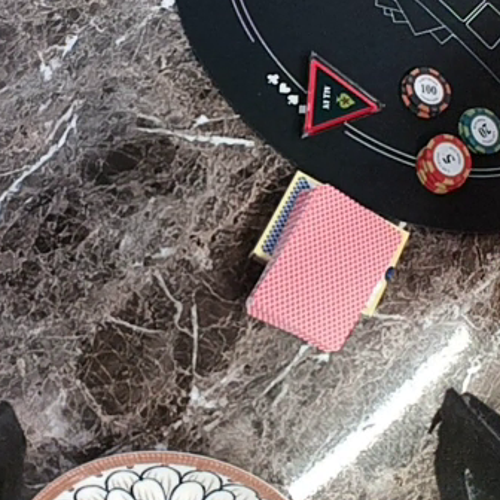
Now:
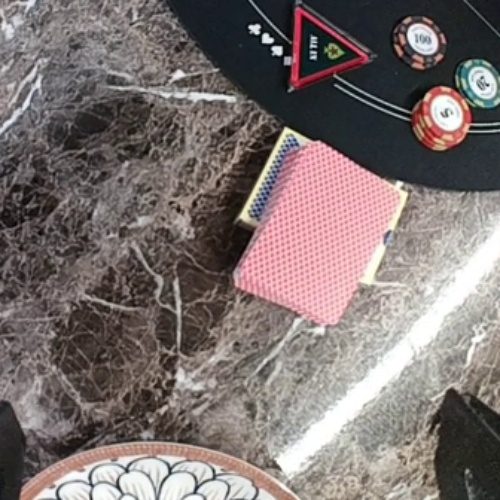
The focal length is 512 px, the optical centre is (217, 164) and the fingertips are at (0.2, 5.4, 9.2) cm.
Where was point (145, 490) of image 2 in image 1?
[156, 497]
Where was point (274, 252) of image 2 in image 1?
[284, 283]
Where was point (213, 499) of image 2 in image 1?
out of view
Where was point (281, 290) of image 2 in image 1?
[289, 318]
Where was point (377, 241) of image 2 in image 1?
[378, 276]
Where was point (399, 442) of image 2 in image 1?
[396, 464]
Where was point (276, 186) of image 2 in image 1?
[287, 224]
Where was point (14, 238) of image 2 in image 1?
[47, 263]
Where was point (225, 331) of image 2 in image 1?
[237, 354]
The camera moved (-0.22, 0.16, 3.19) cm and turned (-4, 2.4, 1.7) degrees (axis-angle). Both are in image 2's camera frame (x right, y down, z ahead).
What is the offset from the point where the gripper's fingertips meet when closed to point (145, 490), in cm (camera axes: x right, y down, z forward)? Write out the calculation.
In image 1: (156, 497)
Lens distortion: too large to triangulate
Estimated depth ≈ 25.9 cm
Right of the camera ≈ -4.3 cm
Down from the camera ≈ 19.3 cm
Offset = (right, down, depth) - fingertips = (-4.3, 19.3, 25.9) - (0.2, 5.4, 9.2) = (-4.5, 13.9, 16.7) cm
If I closed now, would that point be between the fingertips? no
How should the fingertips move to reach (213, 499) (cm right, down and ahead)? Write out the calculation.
In image 1: out of view, so can't triangulate
Estimated depth ≈ 26.0 cm
Right of the camera ≈ -0.2 cm
Down from the camera ≈ 20.0 cm
Offset = (right, down, depth) - fingertips = (-0.2, 20.0, 26.0) - (0.2, 5.4, 9.2) = (-0.4, 14.6, 16.8) cm
If I closed now, would that point be between the fingertips? no
